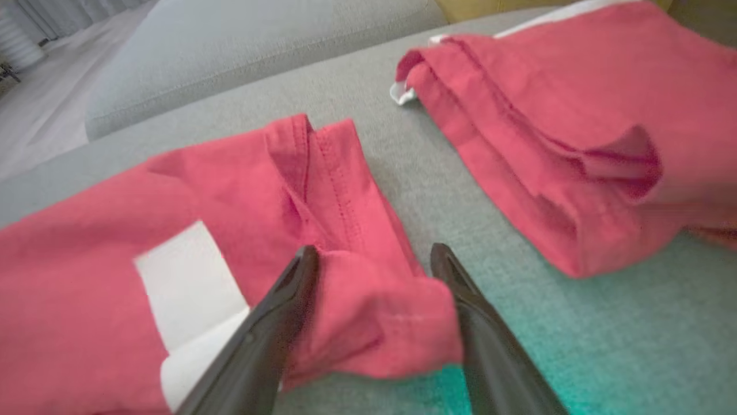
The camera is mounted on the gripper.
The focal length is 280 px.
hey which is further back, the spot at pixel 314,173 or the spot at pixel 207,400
spot at pixel 314,173
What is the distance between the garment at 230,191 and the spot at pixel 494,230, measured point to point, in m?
0.106
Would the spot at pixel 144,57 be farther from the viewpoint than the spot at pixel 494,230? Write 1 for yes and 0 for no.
1
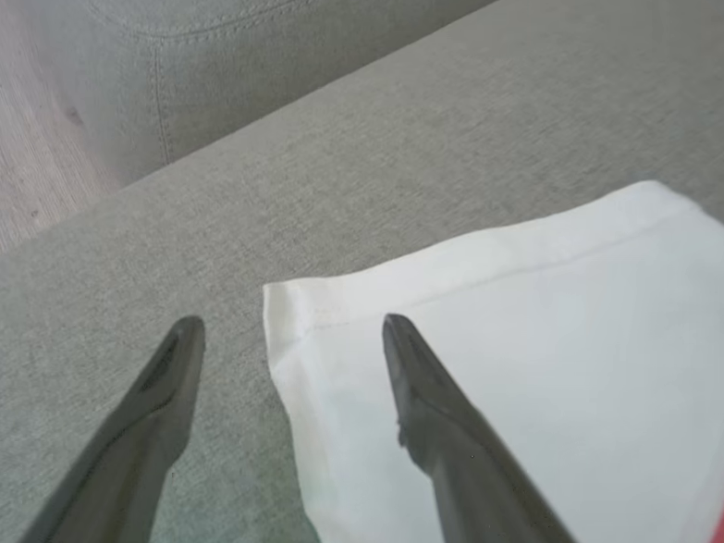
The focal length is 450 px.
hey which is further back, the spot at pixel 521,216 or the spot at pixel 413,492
spot at pixel 521,216
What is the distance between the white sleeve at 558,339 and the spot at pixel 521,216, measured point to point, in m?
0.045
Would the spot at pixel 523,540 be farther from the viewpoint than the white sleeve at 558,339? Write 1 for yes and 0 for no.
0
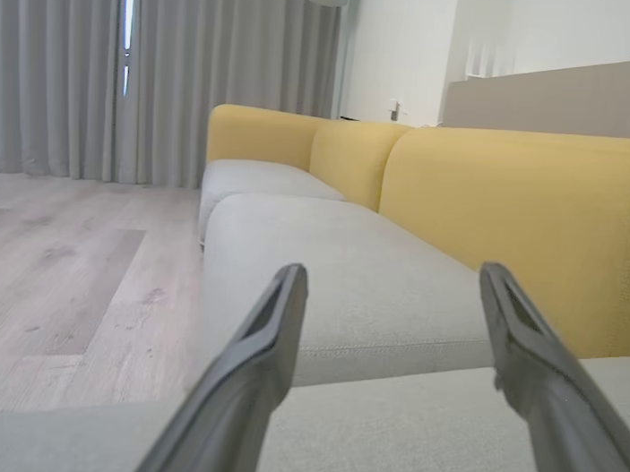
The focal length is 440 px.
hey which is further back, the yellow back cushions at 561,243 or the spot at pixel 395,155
spot at pixel 395,155
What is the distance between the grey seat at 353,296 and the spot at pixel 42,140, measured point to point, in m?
3.313
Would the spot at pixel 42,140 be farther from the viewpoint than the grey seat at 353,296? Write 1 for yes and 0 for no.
1
